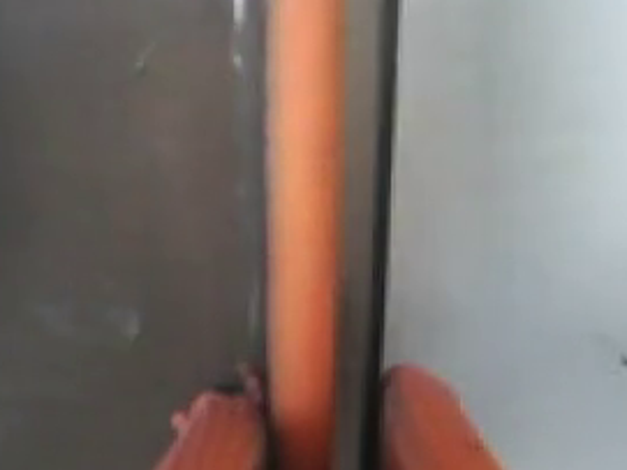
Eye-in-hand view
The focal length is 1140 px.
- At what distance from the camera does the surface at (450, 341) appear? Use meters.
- 0.147 m
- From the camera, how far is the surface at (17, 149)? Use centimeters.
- 12.8 cm
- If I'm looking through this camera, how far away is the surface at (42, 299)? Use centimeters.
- 13.6 cm
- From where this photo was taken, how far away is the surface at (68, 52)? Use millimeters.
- 124 mm
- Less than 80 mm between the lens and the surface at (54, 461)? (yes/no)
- no
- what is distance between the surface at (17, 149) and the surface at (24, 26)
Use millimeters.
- 14 mm
